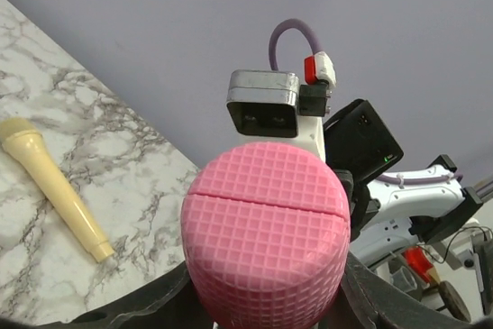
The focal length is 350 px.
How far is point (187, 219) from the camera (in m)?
0.084
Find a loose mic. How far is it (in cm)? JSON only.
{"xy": [54, 198], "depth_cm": 48.1}
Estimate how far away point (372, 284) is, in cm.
9.6
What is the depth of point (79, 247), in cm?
49.4
